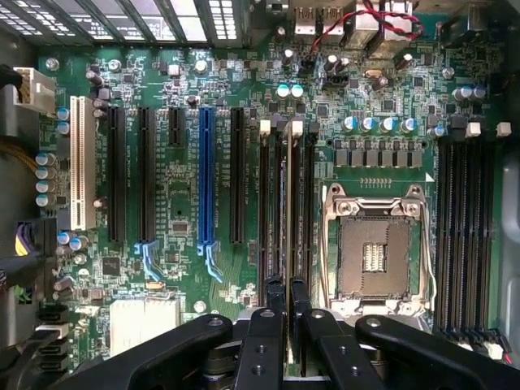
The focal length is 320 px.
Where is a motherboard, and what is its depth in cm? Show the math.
Location: (205, 172)
Edge pixels: (41, 209), (496, 168)
Span in the image = sqrt((496 - 41)^2 + (209 - 168)^2) = 457 px
True span: about 31.6 cm
Depth = focal length * true span / span in the image = 320 * 31.6 / 457 = 22.1 cm
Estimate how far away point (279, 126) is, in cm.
20.2
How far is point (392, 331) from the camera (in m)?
0.098
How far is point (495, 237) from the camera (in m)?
0.222
